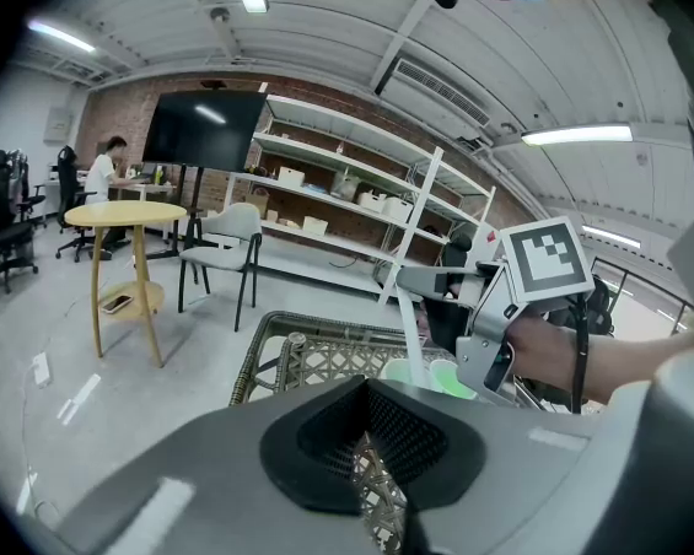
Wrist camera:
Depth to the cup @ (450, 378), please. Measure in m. 0.21
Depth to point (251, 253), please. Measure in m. 1.08
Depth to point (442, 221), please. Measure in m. 2.60
